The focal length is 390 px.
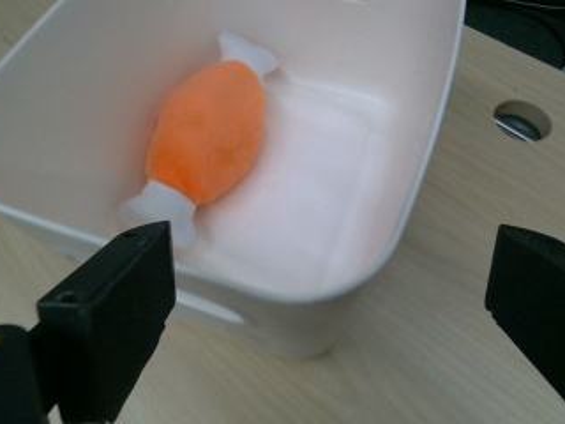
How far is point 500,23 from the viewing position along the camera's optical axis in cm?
161.2

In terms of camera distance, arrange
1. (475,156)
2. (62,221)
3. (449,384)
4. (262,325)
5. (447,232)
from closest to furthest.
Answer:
(262,325), (62,221), (449,384), (447,232), (475,156)

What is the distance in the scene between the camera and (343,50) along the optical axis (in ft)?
1.083

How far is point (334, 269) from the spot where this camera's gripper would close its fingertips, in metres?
0.165

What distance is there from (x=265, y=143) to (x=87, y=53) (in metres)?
0.150

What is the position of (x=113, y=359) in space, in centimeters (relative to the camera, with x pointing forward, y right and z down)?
(6.9, -3.0, 2.6)

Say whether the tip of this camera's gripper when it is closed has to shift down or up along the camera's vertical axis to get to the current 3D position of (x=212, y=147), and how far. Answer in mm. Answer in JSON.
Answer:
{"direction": "up", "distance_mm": 51}

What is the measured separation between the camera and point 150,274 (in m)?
0.082

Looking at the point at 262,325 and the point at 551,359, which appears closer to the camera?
the point at 551,359

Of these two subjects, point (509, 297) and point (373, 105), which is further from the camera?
point (373, 105)

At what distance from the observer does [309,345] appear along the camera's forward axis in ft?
0.659

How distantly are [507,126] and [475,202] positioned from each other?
0.329ft

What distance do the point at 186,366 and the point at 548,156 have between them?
1.079ft

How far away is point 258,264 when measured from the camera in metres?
0.277

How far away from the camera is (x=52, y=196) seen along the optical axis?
20.7 cm

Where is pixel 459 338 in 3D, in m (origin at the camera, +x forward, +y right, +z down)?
(0.246, 0.116, 0.082)

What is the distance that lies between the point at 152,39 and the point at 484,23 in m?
1.796

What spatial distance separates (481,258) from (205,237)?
0.663 feet

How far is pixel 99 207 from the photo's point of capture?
245 mm

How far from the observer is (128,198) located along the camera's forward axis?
0.271 m

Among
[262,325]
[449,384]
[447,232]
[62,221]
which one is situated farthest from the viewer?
[447,232]

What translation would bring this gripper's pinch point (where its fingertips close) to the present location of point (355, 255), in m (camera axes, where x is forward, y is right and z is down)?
(0.162, 0.041, 0.024)

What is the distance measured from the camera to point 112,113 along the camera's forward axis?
247mm

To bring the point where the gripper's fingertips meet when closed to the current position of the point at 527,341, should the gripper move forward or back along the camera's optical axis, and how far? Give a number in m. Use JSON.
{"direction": "back", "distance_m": 0.032}

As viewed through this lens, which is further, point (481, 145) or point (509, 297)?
point (481, 145)

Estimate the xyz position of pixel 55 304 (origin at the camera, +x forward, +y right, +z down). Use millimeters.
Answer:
(61, -36, 15)

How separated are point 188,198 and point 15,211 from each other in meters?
0.135
